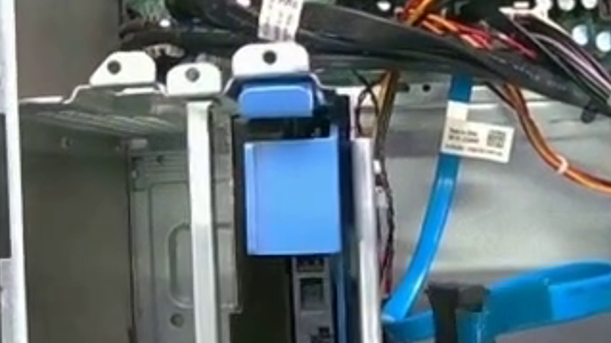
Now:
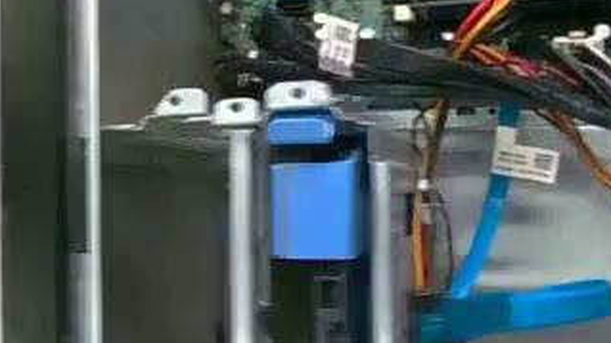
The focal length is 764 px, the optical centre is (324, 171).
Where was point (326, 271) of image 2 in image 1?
[309, 266]
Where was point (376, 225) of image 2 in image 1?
[361, 210]
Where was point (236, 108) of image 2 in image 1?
[192, 75]
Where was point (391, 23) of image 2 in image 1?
out of view
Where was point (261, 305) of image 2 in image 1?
[226, 309]
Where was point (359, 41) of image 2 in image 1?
[304, 5]
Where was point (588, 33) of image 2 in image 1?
[531, 4]
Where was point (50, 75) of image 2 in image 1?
out of view
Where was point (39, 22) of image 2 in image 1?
out of view
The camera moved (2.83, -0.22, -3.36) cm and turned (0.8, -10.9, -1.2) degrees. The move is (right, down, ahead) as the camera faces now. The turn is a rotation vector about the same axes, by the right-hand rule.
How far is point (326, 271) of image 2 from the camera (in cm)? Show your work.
Same point in image 1: (309, 266)
Lens distortion: small
Corrected for the turn = (309, 266) rotated by (-0.8, 10.9, 1.2) degrees = (454, 280)
Parallax in x = 454 − 326 = 128 px
Pixels from centre = 454 − 324 = 130 px
Depth = (focal length × move right − pixels from centre × move ahead) ÷ parallax = (764 × 2.83 − 130 × (-3.36)) ÷ 128 = (2162.12 − (-436.8)) ÷ 128 = 2598.92 ÷ 128 = 20.3 cm
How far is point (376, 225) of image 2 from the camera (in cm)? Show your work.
Same point in image 1: (361, 210)
Lens distortion: small
Corrected for the turn = (361, 210) rotated by (-0.8, 10.9, 1.2) degrees = (509, 224)
Parallax in x = 509 − 376 = 133 px
Pixels from centre = 509 − 324 = 185 px
Depth = (focal length × move right − pixels from centre × move ahead) ÷ parallax = (764 × 2.83 − 185 × (-3.36)) ÷ 133 = (2162.12 − (-621.6)) ÷ 133 = 2783.72 ÷ 133 = 20.9 cm
